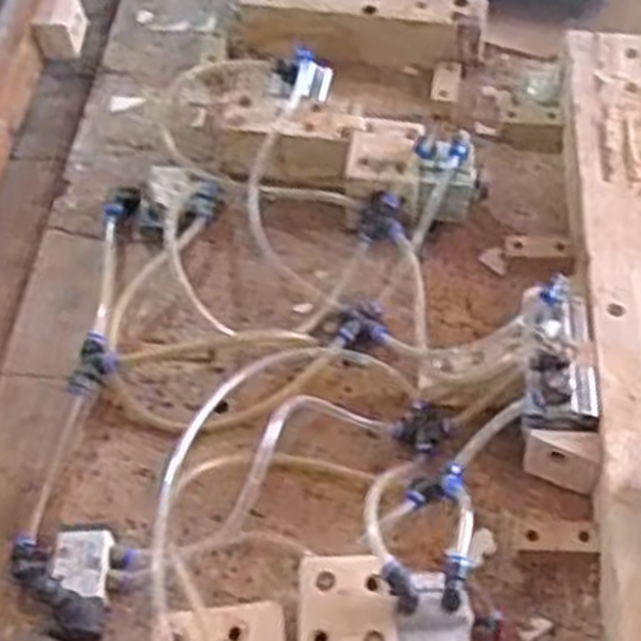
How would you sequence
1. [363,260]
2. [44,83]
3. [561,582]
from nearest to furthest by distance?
1. [561,582]
2. [363,260]
3. [44,83]

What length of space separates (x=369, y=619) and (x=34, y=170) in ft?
1.896

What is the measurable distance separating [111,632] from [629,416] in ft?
1.296

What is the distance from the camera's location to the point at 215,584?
71.9cm

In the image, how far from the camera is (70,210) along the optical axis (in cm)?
96.0

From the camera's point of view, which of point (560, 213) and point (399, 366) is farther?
point (560, 213)

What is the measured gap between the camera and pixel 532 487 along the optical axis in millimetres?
751

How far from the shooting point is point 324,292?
34.83 inches

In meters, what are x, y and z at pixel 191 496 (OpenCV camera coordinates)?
(-0.096, 0.132, 0.762)

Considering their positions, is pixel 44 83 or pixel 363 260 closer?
pixel 363 260

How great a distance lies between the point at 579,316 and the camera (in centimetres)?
78.3

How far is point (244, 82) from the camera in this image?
3.467ft

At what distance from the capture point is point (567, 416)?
2.373 ft

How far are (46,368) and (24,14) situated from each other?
38.1cm

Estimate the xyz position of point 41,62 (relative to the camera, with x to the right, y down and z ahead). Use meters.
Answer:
(-0.272, -0.253, 1.050)

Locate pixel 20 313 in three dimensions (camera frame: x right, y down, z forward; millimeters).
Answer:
(-248, -4, 875)

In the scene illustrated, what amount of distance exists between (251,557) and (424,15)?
1.898 ft

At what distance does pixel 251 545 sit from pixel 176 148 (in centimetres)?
38.8

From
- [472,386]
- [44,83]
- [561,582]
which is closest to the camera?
[561,582]

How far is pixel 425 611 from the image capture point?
629mm

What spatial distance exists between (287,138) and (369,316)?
201 mm

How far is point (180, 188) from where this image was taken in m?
0.934

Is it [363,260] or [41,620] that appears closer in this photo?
[41,620]
